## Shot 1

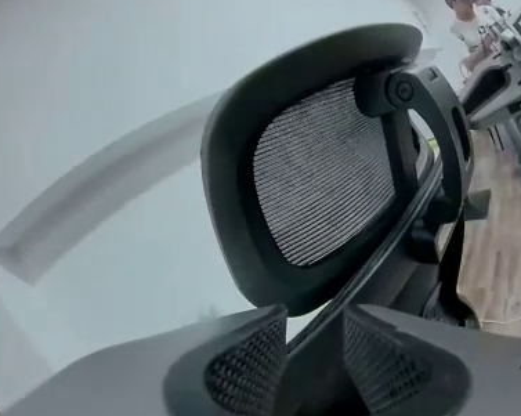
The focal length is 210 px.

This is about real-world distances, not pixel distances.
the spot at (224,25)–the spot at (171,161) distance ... 68.4 centimetres
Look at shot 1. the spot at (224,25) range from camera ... 81.7 centimetres
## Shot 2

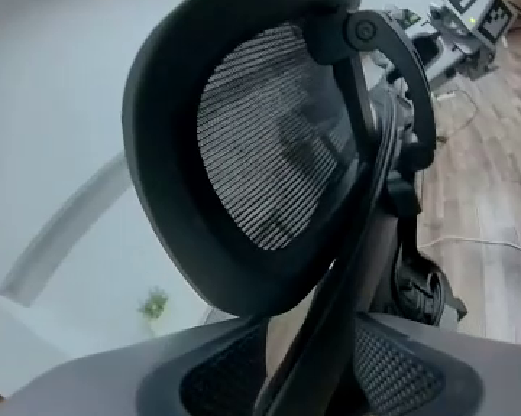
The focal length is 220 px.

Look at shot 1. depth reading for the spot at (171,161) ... 84.4 centimetres
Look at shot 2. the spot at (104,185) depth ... 119.6 centimetres
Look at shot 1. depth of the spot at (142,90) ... 67.0 centimetres
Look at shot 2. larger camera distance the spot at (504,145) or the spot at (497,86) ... the spot at (497,86)
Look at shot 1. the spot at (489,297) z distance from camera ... 63.5 centimetres
